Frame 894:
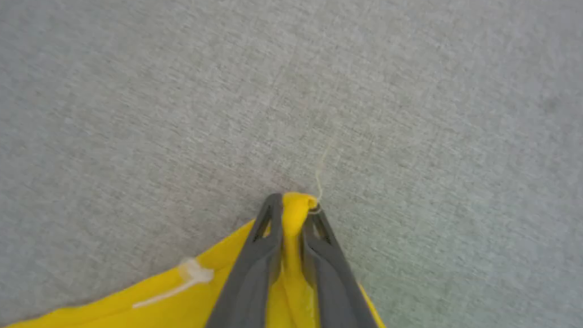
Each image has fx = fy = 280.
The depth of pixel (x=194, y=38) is 110 mm.
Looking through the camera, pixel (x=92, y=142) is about 103 mm away.
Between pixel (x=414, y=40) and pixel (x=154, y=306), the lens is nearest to pixel (x=154, y=306).
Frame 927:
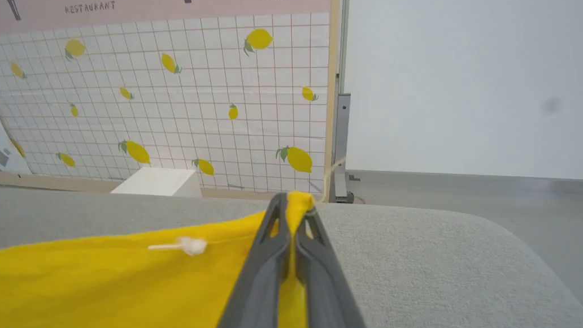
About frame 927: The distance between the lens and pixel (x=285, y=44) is 754 mm.
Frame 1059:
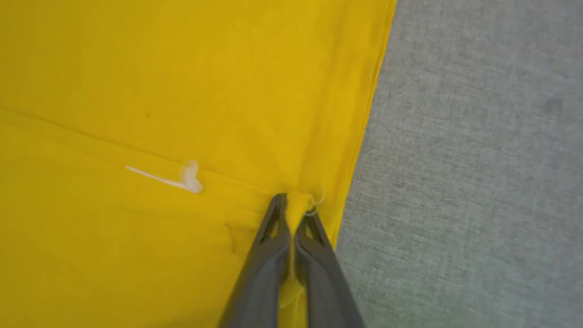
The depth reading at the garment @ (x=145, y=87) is 108 mm.
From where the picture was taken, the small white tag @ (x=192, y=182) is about 99 mm away.
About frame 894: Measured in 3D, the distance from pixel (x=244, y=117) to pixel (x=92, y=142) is 59 mm.
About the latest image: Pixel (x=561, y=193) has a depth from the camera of 95 mm.
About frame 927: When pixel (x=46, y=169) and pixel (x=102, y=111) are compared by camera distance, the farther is pixel (x=46, y=169).
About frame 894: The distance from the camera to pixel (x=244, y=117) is 107 mm.
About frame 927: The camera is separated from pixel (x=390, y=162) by 1030 mm.
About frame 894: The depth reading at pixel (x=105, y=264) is 98 mm.
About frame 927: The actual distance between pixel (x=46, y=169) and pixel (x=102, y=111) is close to 471 mm.
